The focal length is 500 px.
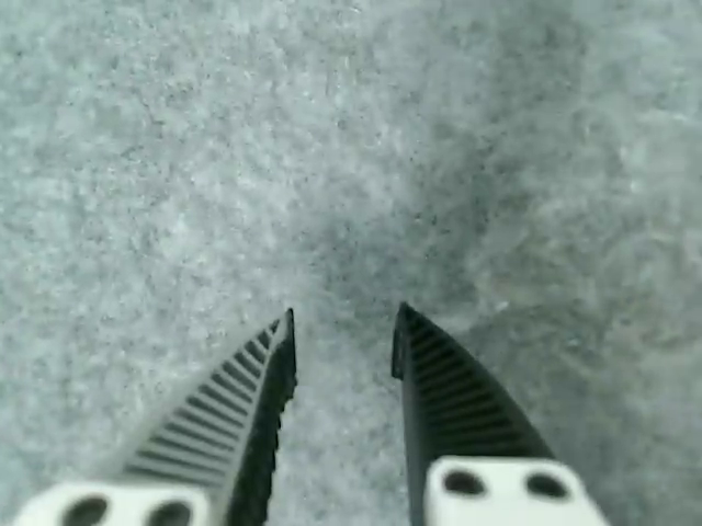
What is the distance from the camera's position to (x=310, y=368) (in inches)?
5.59

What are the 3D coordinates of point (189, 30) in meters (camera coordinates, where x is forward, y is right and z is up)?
(0.142, -0.042, 0.064)

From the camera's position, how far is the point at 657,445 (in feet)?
0.448

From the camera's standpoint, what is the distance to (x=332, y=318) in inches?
5.54

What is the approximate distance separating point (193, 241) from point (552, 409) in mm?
110

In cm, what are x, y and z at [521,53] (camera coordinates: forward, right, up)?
(13.6, 4.9, 5.5)

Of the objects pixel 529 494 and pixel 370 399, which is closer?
pixel 529 494

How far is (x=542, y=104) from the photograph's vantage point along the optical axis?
13.6 centimetres

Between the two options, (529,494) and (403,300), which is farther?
(403,300)

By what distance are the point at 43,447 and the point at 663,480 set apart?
0.176 meters

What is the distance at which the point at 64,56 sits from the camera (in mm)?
144

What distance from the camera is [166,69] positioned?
0.142m

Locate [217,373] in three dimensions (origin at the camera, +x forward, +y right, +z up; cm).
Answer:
(10.1, -2.5, -2.3)

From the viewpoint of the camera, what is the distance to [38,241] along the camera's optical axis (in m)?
0.145

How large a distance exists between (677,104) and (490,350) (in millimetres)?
81

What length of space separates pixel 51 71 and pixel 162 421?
0.112 metres

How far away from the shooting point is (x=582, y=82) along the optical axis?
13.5 cm

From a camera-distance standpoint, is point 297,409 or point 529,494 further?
point 297,409

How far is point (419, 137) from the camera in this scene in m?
0.138

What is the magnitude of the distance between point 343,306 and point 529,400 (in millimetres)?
57

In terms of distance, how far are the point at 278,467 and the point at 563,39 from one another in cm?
14.1
